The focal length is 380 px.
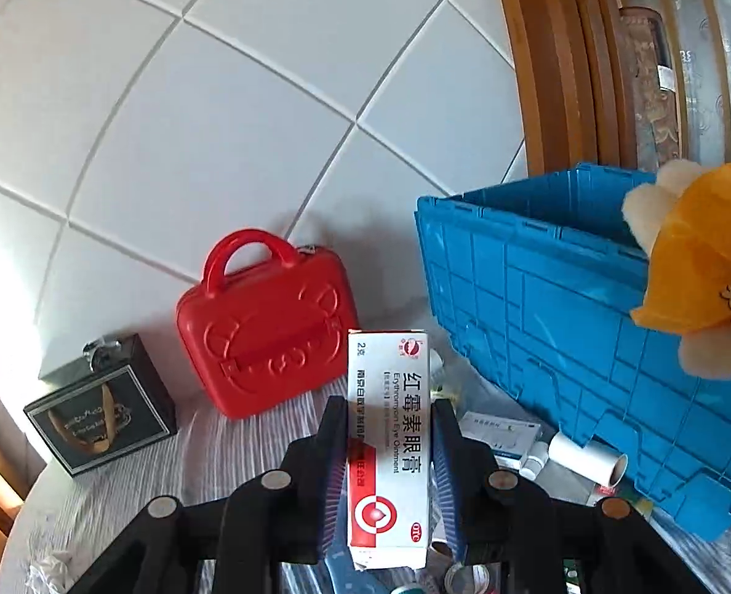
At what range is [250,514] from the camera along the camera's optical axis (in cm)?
6.4

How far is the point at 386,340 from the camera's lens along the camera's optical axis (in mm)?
121

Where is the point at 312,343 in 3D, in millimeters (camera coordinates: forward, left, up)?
(617, 88, -77)

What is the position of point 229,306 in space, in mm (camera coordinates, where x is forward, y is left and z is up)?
(543, 204, -14)

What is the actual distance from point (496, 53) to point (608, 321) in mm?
838

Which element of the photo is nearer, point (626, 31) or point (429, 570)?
point (429, 570)

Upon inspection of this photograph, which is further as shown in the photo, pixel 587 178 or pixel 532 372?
pixel 587 178

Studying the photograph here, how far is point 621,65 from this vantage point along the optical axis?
0.79 meters

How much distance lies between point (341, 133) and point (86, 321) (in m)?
0.62

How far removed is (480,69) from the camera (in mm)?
783

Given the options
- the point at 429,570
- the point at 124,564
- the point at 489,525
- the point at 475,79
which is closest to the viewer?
the point at 124,564

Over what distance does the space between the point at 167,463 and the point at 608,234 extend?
915 millimetres

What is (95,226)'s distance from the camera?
0.55 m

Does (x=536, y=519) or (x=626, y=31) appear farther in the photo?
(x=626, y=31)

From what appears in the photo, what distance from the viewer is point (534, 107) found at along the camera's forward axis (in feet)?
2.51

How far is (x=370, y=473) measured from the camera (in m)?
0.10

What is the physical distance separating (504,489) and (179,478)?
610mm

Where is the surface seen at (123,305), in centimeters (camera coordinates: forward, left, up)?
(61.4, 46.2, -1.1)

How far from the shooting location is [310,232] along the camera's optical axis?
2.443 ft

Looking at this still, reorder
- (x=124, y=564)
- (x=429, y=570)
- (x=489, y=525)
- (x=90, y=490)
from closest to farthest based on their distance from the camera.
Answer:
(x=124, y=564)
(x=489, y=525)
(x=429, y=570)
(x=90, y=490)

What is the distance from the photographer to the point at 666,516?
0.908 feet

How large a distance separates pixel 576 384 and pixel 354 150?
0.60 m

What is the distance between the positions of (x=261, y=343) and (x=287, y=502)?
0.53 metres
